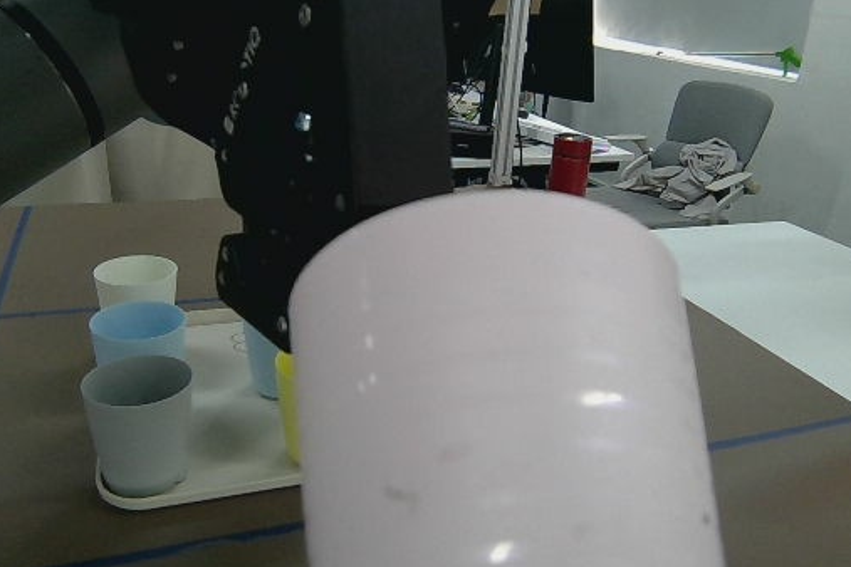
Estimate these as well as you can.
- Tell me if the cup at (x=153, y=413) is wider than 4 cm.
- Yes.
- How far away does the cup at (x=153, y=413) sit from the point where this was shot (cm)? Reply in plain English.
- 53.6 cm.
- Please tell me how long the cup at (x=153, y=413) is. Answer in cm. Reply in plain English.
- close to 10.0 cm
